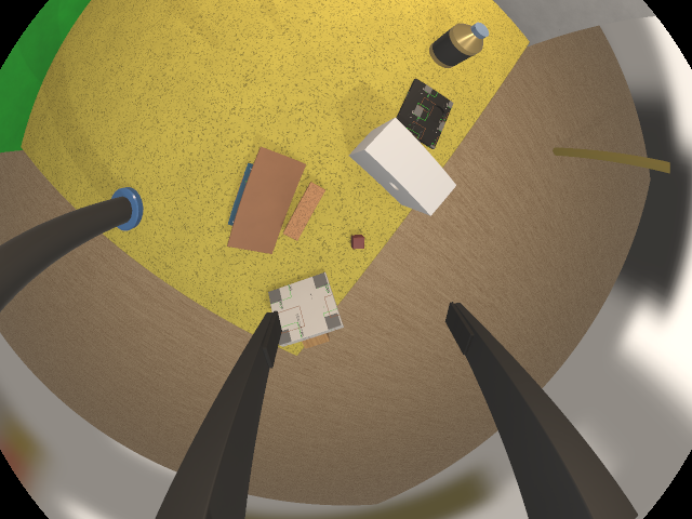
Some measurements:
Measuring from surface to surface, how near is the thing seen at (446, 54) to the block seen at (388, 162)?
0.220 meters
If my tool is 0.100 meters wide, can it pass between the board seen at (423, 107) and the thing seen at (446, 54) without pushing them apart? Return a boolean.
False
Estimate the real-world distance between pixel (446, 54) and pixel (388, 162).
0.290 meters
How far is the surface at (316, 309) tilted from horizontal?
52°
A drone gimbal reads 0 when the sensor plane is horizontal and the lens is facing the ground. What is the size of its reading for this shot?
22°
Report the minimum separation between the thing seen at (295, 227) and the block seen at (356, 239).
0.087 meters
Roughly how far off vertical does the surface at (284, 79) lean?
90°
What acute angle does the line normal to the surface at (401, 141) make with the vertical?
0°
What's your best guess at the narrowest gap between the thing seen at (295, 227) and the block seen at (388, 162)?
0.075 meters
